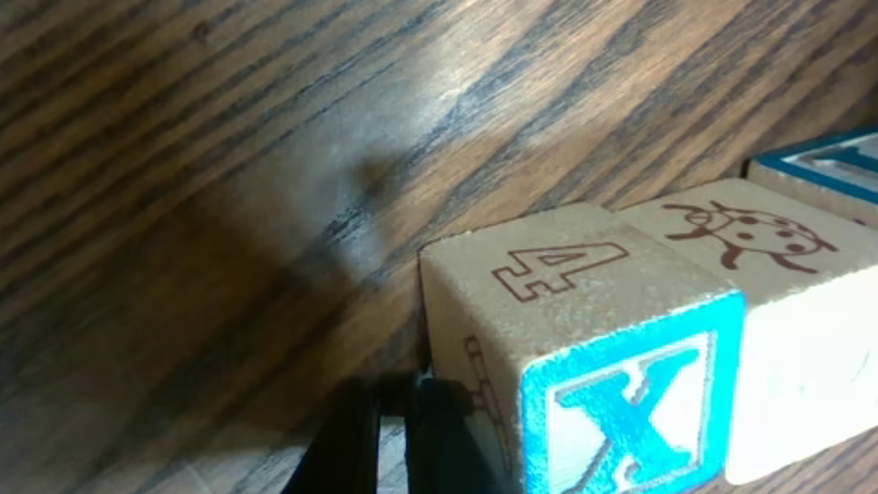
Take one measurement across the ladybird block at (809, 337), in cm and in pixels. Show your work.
True size ~ 4.2 cm
Edges: (745, 180), (850, 436)
Size in the image = sqrt((850 - 745)**2 + (436 - 180)**2) = 277 px
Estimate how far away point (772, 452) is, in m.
0.085
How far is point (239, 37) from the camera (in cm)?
7.1
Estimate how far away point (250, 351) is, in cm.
8.7
